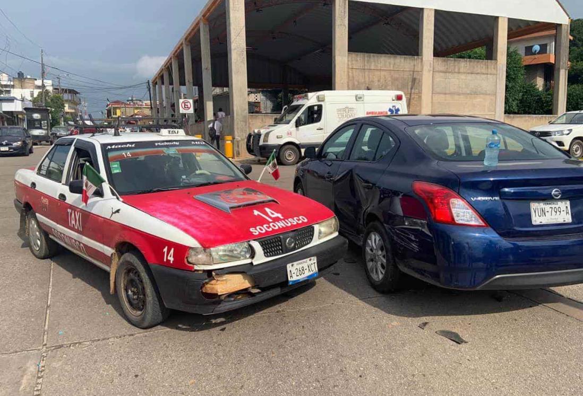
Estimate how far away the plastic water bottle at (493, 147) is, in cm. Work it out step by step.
Edges: (495, 128), (489, 166)
Real size: about 30.4 cm
Apparent size = sqrt((495 - 489)^2 + (166 - 128)^2) = 38 px
Focal length: about 450 px
Distance from the camera = focal length * real size / apparent size = 450 * 30.4 / 38 = 360.0 cm
